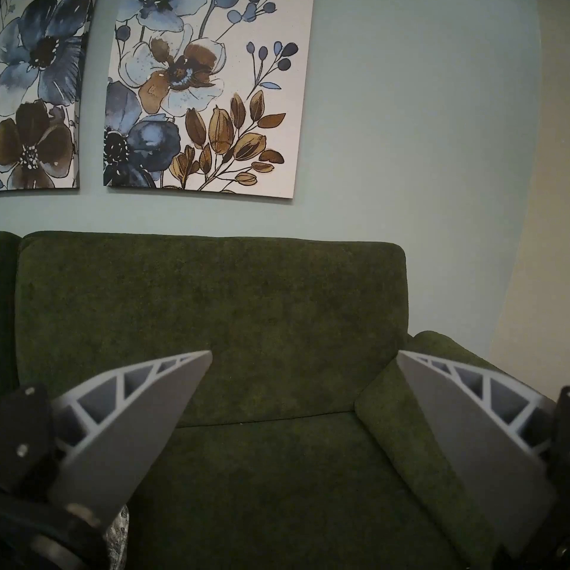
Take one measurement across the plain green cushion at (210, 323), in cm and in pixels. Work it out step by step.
Physical size ≈ 43.6 cm
Edges: (208, 423), (213, 238)
Apparent size = √((213 - 208)² + (423 - 238)²) = 185 px
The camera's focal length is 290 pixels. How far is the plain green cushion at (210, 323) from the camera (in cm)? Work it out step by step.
Distance = focal length × physical size / apparent size = 290 × 43.6 / 185 = 68.3 cm
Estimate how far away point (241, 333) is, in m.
0.646
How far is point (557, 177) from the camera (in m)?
1.144
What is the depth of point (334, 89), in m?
0.937
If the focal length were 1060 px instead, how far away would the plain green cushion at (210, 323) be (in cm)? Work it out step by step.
Distance = focal length × physical size / apparent size = 1060 × 43.6 / 185 = 249.8 cm
